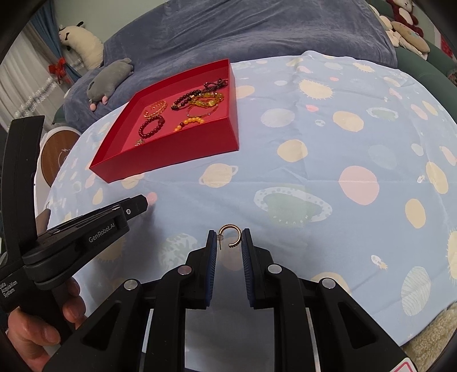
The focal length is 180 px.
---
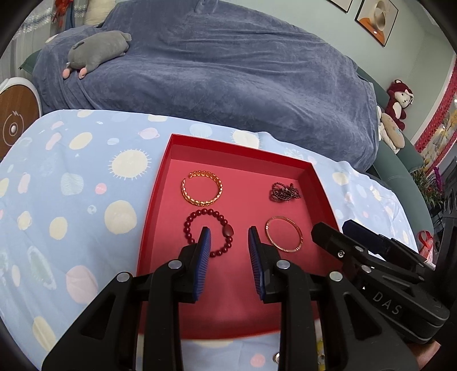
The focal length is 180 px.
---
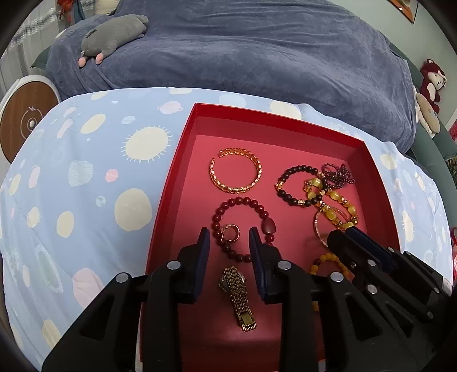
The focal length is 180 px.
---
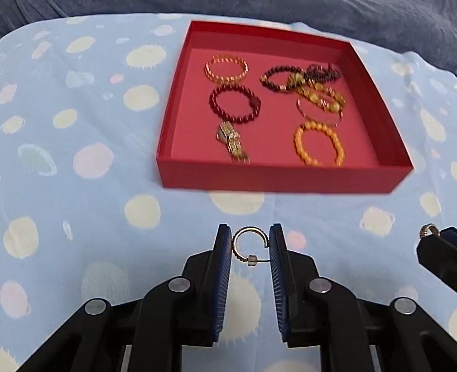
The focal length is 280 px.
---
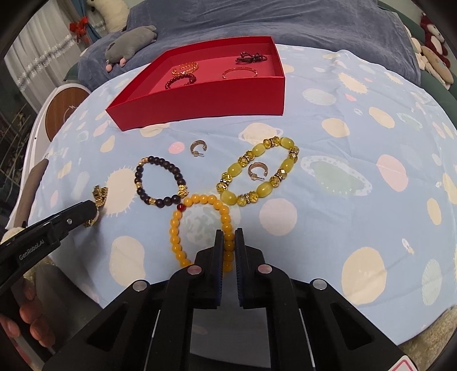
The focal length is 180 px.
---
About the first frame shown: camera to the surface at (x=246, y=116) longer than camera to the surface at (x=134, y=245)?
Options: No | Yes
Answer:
Yes
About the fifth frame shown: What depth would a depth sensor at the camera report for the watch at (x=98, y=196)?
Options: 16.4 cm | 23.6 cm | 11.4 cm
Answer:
16.4 cm
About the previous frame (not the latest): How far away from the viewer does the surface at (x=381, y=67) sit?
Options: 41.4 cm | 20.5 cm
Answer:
41.4 cm
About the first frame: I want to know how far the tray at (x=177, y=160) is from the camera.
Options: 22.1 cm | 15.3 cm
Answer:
22.1 cm
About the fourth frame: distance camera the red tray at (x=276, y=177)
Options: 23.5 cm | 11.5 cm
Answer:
23.5 cm
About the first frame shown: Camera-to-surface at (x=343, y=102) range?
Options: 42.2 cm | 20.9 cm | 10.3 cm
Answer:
20.9 cm
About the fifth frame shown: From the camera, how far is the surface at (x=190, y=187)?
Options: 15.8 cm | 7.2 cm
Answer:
15.8 cm
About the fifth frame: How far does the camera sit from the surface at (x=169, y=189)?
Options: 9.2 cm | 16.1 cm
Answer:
16.1 cm
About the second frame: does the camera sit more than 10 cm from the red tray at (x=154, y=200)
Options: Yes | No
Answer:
Yes
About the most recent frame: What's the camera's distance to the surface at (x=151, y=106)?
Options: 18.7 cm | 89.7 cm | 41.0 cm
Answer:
18.7 cm
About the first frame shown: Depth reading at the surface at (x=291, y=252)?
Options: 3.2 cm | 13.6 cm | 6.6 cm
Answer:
13.6 cm
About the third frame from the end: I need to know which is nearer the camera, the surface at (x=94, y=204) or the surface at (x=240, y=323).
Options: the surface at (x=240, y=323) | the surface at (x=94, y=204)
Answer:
the surface at (x=240, y=323)
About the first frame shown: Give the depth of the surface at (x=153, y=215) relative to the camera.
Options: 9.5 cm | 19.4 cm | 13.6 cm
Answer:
19.4 cm
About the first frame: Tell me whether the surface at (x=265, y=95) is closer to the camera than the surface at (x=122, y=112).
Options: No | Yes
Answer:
Yes
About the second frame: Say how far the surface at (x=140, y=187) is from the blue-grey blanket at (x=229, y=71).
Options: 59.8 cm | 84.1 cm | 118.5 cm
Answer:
84.1 cm
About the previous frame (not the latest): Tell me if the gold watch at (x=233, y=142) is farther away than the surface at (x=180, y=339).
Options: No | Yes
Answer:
Yes
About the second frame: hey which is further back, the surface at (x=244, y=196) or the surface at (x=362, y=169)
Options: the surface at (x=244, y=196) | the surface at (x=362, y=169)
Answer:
the surface at (x=362, y=169)
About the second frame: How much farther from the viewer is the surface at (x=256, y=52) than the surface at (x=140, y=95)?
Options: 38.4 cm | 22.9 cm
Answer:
22.9 cm
